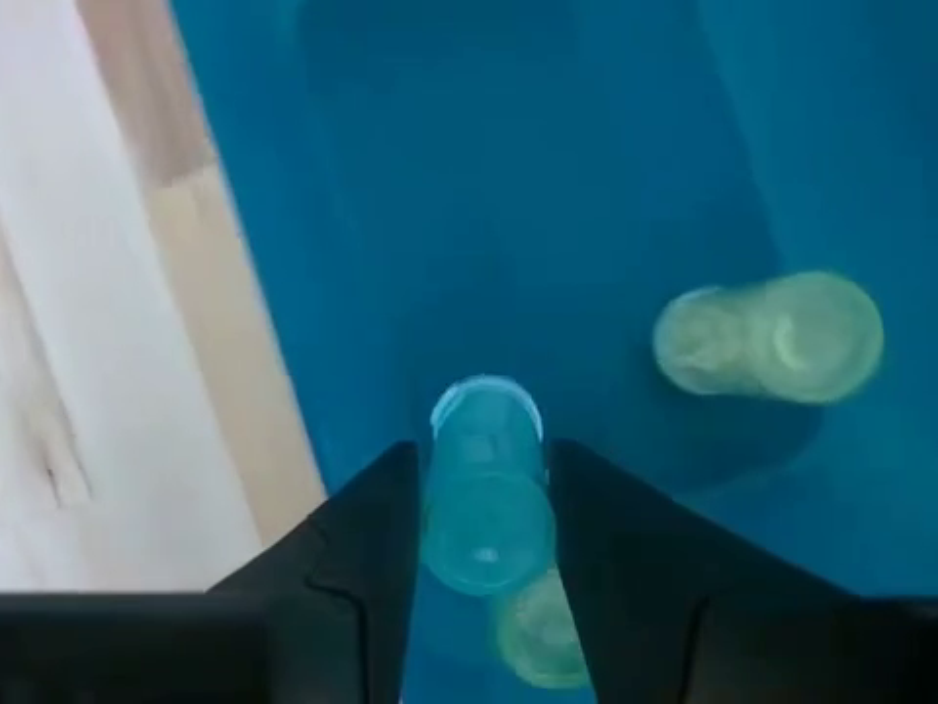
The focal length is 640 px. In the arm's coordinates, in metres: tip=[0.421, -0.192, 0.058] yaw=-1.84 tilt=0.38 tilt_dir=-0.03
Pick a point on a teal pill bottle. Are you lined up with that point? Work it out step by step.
Teal pill bottle: at (483, 487)
Going straight down, the gripper lands at: (485, 462)
Offset right in the image ≈ -0.001 m
Offset up in the image ≈ -0.001 m
Image right, in the arm's axes = (cos(yaw), sin(yaw)) = (cos(-1.84), sin(-1.84)) = (-0.266, -0.964)
Image up, in the arm's axes = (-sin(yaw), cos(yaw)) = (0.964, -0.266)
Move = offset right · image right + offset up · image up = -0.001 · (-0.266, -0.964) + (-0.001) · (0.964, -0.266) = (-0.001, 0.001) m
Goal = tip + move = (0.421, -0.192) + (-0.001, 0.001) = (0.420, -0.191) m
Distance to move = √((-0.001)² + 0.001²) = 0.001 m
Lined up (within 0.02 m)? 0.001 < 0.02, so yes
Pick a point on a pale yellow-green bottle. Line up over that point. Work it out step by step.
Pale yellow-green bottle: at (768, 337)
Going straight down, the gripper lands at: (485, 462)
Offset right in the image ≈ 0.050 m
Offset up in the image ≈ 0.022 m
Image right, in the arm's axes = (cos(yaw), sin(yaw)) = (cos(-1.84), sin(-1.84)) = (-0.266, -0.964)
Image up, in the arm's axes = (-sin(yaw), cos(yaw)) = (0.964, -0.266)
Move = offset right · image right + offset up · image up = 0.050 · (-0.266, -0.964) + 0.022 · (0.964, -0.266) = (0.008, -0.054) m
Goal = tip + move = (0.421, -0.192) + (0.008, -0.054) = (0.429, -0.246) m
Distance to move = √(0.008² + (-0.054)²) = 0.055 m
Already lined up (within 0.02 m)? 0.055 ≥ 0.02, so no
